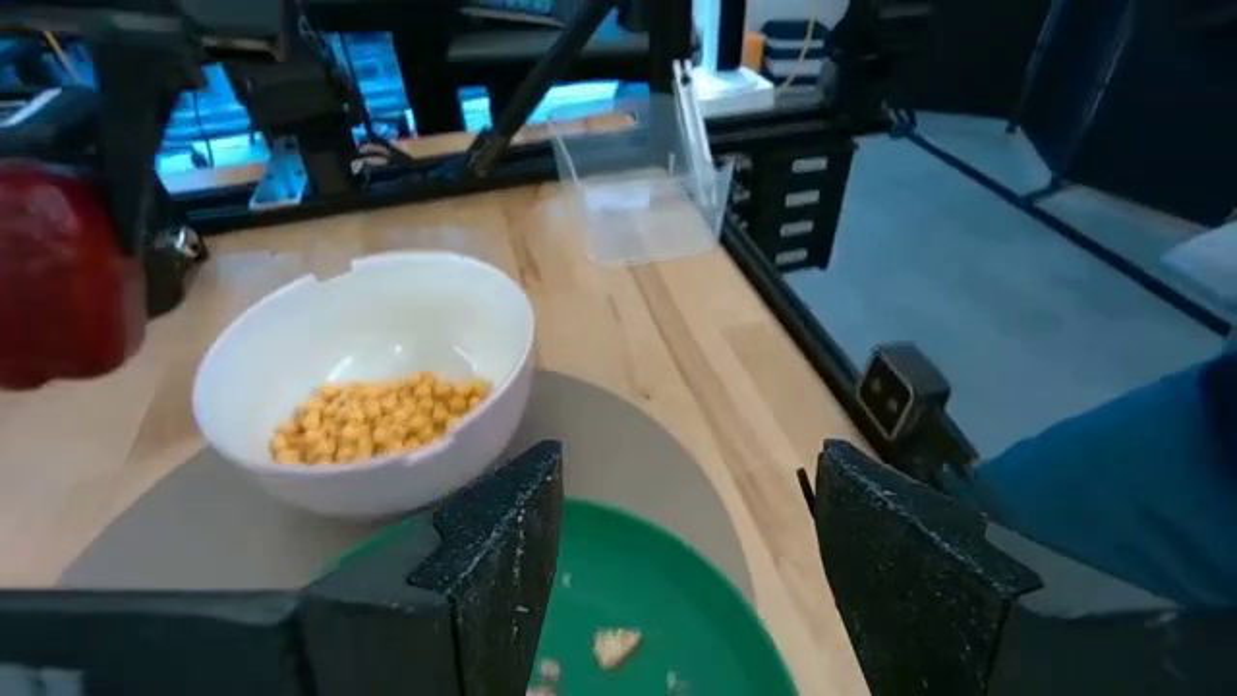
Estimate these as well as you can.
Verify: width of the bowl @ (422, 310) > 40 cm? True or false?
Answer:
False.
